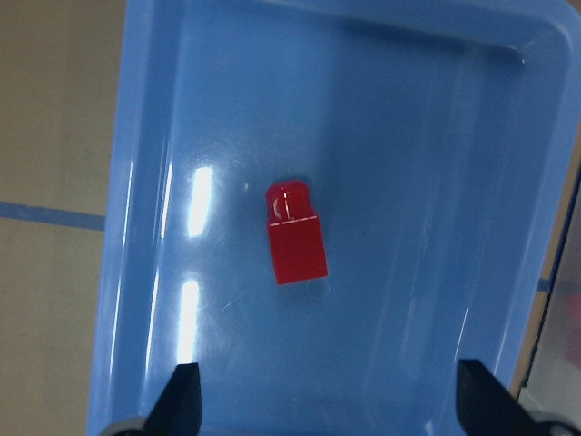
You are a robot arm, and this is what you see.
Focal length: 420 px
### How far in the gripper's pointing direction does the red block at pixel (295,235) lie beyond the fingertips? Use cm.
9.5

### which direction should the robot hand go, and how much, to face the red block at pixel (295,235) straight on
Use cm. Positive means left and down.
[+1.2, -3.7]

